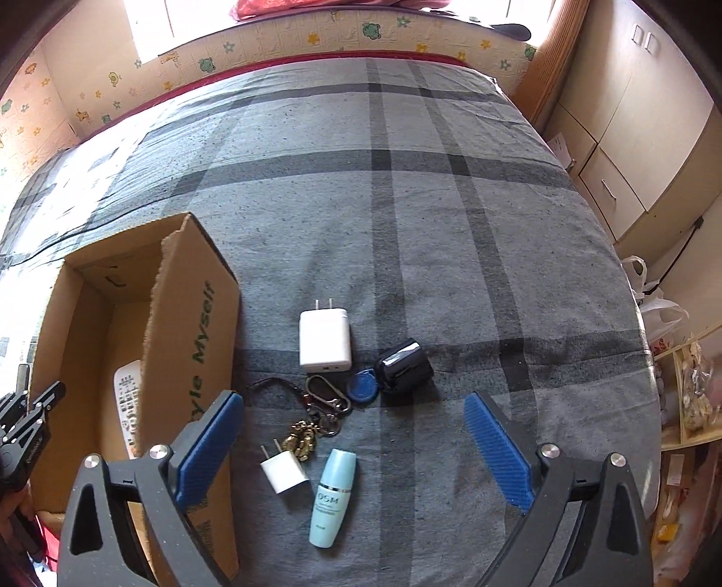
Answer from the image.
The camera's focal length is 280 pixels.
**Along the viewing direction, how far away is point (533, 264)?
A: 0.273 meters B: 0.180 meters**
A

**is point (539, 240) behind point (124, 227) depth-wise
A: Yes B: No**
B

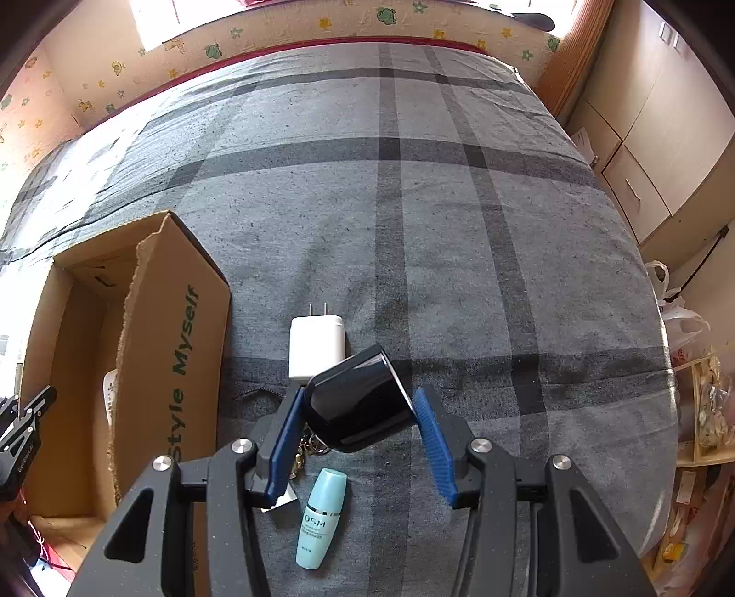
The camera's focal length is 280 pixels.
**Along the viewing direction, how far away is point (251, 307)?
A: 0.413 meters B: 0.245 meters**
B

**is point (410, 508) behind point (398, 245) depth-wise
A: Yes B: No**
B

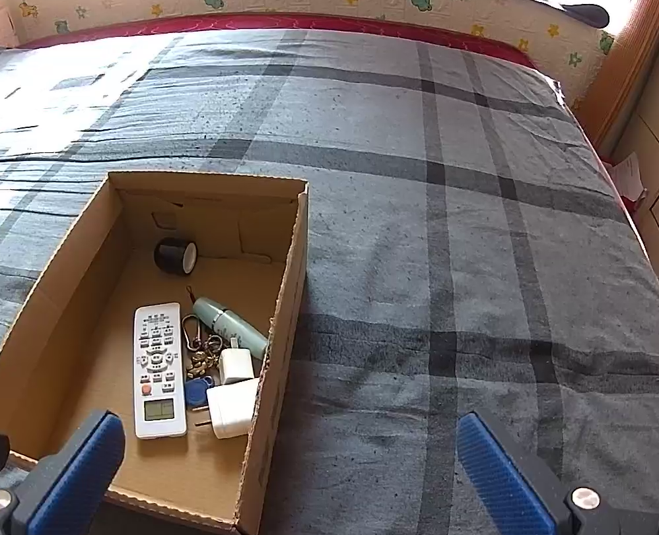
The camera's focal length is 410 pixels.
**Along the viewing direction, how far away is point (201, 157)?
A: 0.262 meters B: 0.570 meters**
B

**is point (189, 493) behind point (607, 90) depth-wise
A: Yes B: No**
B

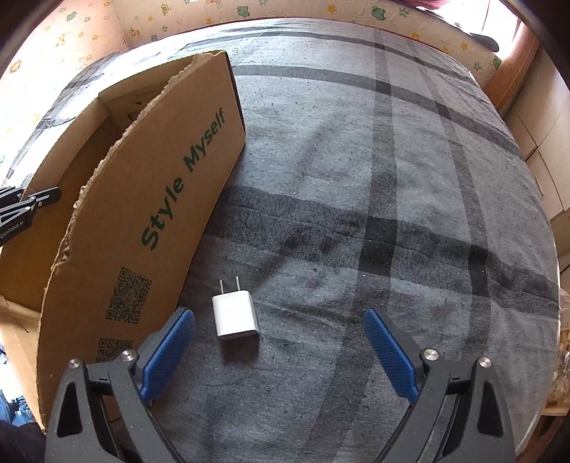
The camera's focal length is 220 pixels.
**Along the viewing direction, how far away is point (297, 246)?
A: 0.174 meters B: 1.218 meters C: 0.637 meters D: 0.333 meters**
A

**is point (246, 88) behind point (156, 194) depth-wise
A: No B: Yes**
B

